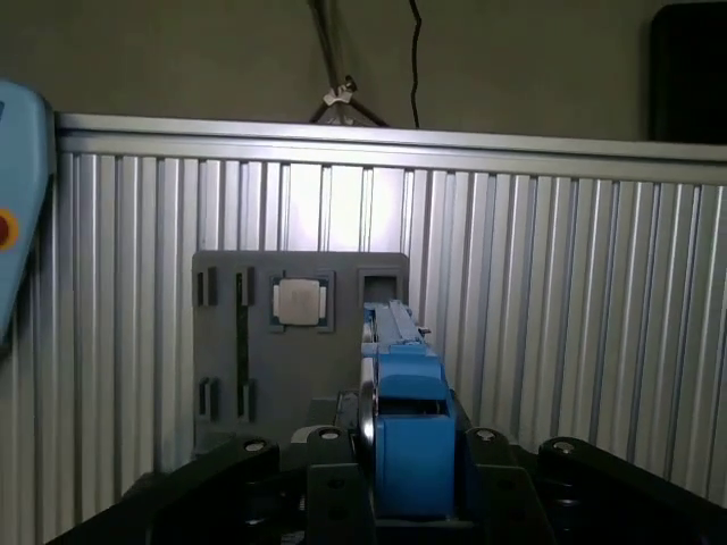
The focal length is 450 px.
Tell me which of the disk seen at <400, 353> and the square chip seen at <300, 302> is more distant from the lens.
square chip
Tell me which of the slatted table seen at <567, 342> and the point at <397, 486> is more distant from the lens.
slatted table seen at <567, 342>
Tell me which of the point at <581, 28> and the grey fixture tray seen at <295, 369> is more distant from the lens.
point at <581, 28>
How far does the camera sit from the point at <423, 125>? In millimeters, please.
1196
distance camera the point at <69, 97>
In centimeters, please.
119.2
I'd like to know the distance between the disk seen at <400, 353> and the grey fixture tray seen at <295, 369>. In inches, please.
12.1
